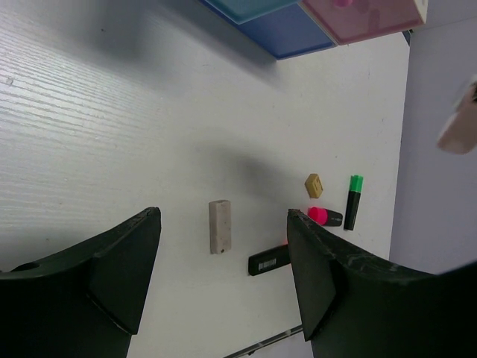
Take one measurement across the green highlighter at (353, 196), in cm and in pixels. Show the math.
Actual span ~ 10.4 cm
Edge pixels: (347, 230), (357, 175)
Apparent span = sqrt((357 - 347)**2 + (230 - 175)**2) = 56 px
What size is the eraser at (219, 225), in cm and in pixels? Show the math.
Actual span ~ 5.4 cm
Edge pixels: (219, 201), (219, 253)
Apparent span = 253 - 201 = 52 px
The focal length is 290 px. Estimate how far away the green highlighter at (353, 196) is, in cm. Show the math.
Depth = focal length * actual span / apparent span = 290 * 10.4 / 56 = 53.9 cm
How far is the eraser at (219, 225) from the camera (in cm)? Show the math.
Depth = focal length * actual span / apparent span = 290 * 5.4 / 52 = 30.1 cm
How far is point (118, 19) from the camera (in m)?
0.22
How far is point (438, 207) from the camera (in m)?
0.75
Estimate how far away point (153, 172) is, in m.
0.25
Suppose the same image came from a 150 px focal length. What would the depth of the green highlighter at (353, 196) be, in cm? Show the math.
Depth = focal length * actual span / apparent span = 150 * 10.4 / 56 = 27.9 cm
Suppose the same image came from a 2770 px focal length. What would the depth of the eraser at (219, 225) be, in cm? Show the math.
Depth = focal length * actual span / apparent span = 2770 * 5.4 / 52 = 287.7 cm
